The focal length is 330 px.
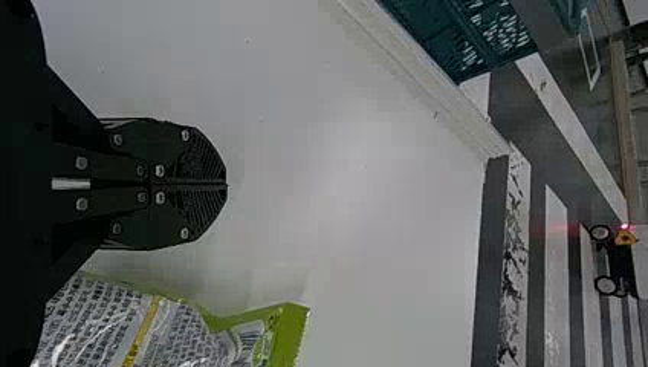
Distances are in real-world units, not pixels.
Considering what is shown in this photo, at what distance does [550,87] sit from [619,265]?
196.1 cm

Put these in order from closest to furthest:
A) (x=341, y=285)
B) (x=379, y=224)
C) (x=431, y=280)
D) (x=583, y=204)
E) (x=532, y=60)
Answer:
(x=341, y=285), (x=379, y=224), (x=431, y=280), (x=532, y=60), (x=583, y=204)

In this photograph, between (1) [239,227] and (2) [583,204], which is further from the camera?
(2) [583,204]

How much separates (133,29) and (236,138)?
9.9 cm

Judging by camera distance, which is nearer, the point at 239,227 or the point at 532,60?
the point at 239,227

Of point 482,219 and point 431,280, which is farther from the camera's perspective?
point 482,219

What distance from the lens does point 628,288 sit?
10.893ft

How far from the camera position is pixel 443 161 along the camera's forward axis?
0.453m

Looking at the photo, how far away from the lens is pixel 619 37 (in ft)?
20.838

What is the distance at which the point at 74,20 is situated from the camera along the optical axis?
0.667 feet

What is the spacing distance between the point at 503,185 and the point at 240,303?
2.472m

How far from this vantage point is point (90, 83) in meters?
0.204

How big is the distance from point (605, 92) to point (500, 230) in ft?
16.500

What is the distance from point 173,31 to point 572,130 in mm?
4561

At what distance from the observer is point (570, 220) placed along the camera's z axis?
3.225 m

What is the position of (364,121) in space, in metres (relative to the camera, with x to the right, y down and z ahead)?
(0.038, -0.066, 0.361)

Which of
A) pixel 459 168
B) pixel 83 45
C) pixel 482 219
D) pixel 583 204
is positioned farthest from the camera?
pixel 583 204

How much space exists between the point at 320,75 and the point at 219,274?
0.680 feet

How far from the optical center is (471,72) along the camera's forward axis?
46.4 centimetres

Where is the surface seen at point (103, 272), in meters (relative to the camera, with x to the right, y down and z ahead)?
(-0.132, 0.053, 0.193)

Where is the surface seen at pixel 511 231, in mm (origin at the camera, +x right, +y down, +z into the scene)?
(1279, 349, 2321)

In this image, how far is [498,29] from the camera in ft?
1.299

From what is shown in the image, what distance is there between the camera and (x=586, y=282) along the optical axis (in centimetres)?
324.9
